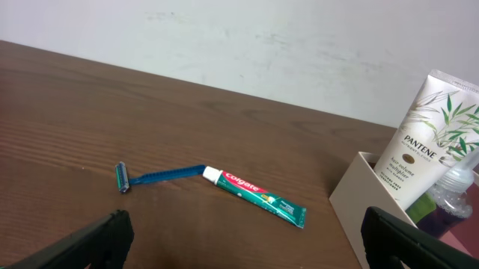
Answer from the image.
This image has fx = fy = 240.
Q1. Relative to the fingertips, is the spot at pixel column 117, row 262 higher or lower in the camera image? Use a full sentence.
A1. In the camera image, the spot at pixel column 117, row 262 appears lower than the fingertips.

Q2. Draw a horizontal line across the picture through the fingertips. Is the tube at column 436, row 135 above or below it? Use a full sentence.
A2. In the picture, the tube at column 436, row 135 is above the fingertips.

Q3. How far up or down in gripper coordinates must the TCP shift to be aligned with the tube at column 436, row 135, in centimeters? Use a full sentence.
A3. In the gripper's frame, the vertical correction needed to align with the tube at column 436, row 135 is 3.1 cm down.

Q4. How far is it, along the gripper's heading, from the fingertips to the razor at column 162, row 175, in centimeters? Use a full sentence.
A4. The forward offset of the razor at column 162, row 175 from the gripper's fingertips along the approach axis is 19.5 cm.

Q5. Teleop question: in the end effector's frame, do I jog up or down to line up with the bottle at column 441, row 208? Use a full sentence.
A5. For pointing at the bottle at column 441, row 208, the required vertical shift in the gripper's frame is down.

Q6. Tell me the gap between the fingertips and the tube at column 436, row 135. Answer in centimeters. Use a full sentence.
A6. The Euclidean distance from the gripper fingertips to the tube at column 436, row 135 is 23.7 cm.

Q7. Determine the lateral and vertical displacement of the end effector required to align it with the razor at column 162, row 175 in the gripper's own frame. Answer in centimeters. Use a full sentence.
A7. The in-plane displacement from the gripper axis to the razor at column 162, row 175 amounts to 10.6 cm left and 11.9 cm down.

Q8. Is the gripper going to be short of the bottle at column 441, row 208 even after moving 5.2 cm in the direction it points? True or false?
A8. true

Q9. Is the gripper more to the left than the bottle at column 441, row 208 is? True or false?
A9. true

